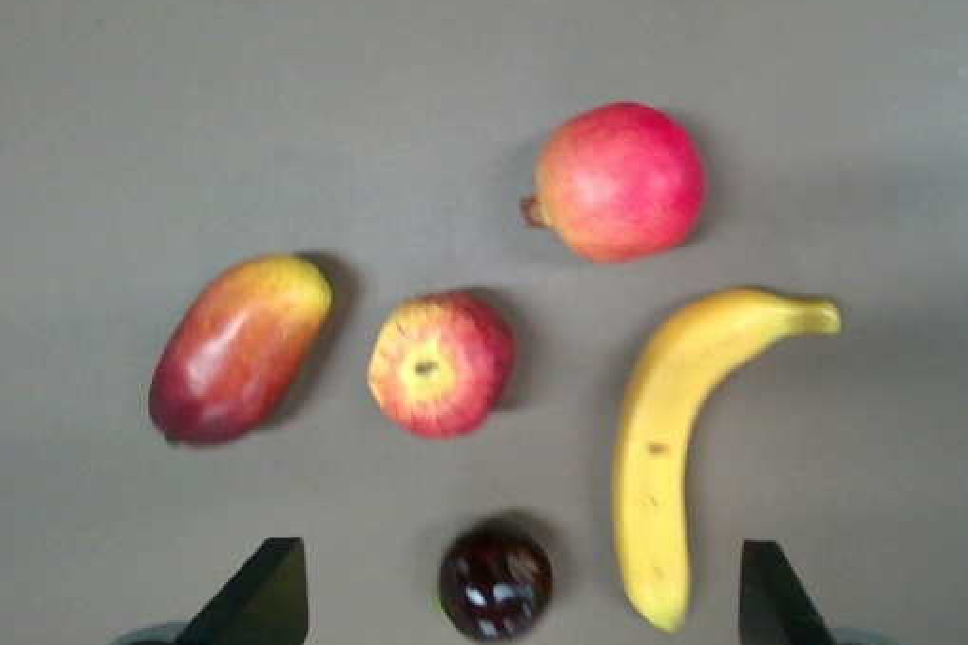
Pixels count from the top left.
Q1. To grasp the mango at <236, 349>, what opening width is needed? Use centimeters.
A1. 6.2

Q2. What's the real length of the mango at <236, 349>, longest dimension? Use centimeters.
A2. 11.7

Q3. Work out how far the mango at <236, 349> is from the camera's viewpoint. Use centimeters.
A3. 36.7

